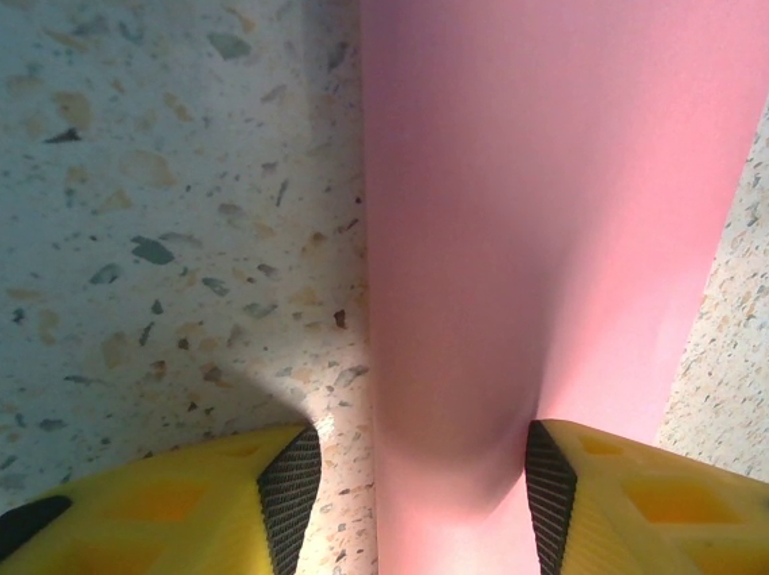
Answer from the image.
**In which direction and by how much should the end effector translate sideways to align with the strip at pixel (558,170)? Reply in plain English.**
Should be 2.3 centimeters to the right.

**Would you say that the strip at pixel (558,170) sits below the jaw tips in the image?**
No.

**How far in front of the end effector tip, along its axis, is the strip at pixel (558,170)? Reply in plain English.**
About 1.5 centimeters, forward only.

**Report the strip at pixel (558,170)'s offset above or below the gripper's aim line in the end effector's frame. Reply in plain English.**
Roughly 4.5 centimeters up.

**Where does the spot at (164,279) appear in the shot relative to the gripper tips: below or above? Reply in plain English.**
In the shot, the spot at (164,279) is above the gripper tips.

